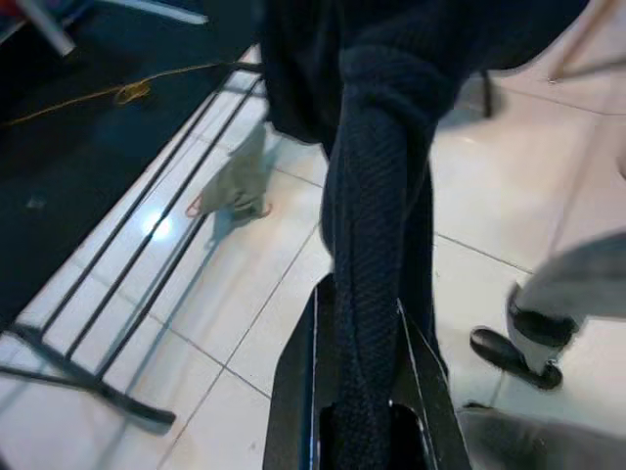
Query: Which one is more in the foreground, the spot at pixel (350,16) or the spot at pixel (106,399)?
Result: The spot at pixel (350,16).
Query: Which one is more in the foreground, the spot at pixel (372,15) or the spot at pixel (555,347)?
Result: The spot at pixel (372,15).
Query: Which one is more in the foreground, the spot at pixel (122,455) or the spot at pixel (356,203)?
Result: The spot at pixel (356,203).
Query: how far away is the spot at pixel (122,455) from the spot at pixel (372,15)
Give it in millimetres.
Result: 1112 mm.
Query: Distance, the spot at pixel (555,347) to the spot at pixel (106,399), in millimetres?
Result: 857 mm.
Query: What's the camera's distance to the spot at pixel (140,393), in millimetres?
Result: 979 mm.
